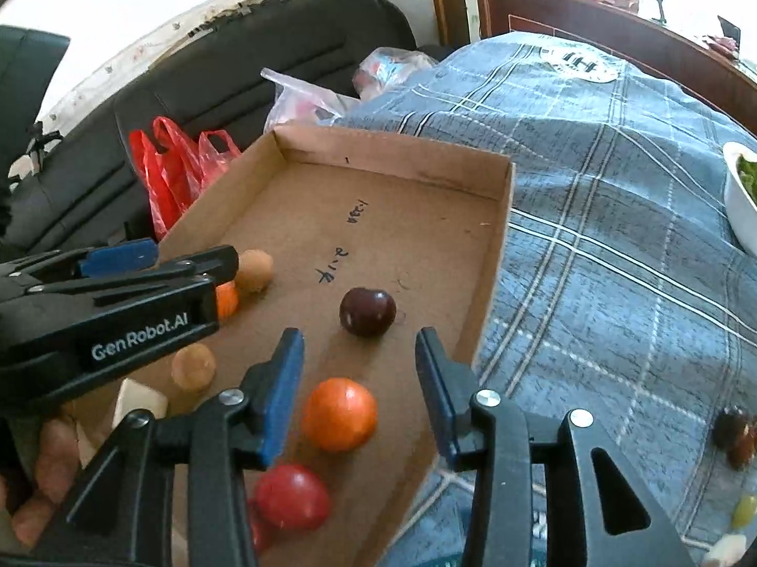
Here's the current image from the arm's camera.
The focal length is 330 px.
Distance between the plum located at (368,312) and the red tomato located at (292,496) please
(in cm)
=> Roughly 9.5cm.
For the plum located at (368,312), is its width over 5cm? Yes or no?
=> no
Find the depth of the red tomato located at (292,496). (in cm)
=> It's 10.3cm away.
